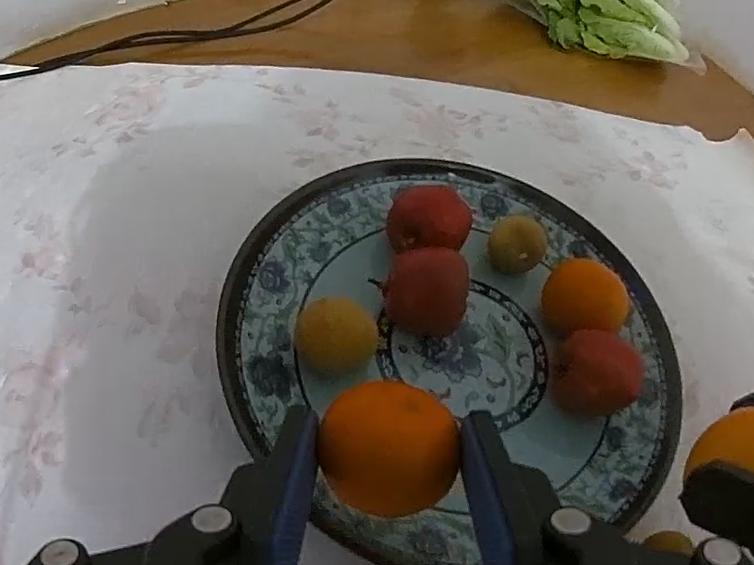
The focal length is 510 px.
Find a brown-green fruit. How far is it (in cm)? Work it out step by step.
Pixel: (333, 332)
Opposite edges: (295, 346), (376, 325)
Size in pixels = sqrt((376 - 295)^2 + (346 - 325)^2) = 84 px
Real size ≈ 2.7 cm
Depth = focal length * real size / size in pixels = 510 * 2.7 / 84 = 16.4 cm
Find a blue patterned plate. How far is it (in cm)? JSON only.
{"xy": [319, 245], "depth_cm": 20.2}
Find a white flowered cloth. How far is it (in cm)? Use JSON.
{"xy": [21, 389], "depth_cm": 14.8}
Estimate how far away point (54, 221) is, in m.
0.195
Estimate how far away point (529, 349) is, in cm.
19.4
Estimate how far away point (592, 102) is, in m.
0.354
